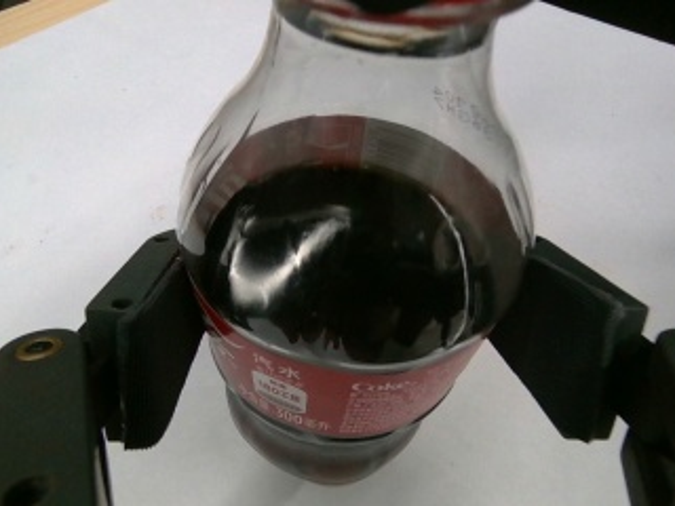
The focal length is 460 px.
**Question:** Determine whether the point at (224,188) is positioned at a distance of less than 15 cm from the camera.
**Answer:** Yes

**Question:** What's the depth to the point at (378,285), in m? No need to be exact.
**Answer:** 0.07

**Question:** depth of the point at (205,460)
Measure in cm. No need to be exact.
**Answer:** 18

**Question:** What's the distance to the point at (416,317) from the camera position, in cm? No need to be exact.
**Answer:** 8

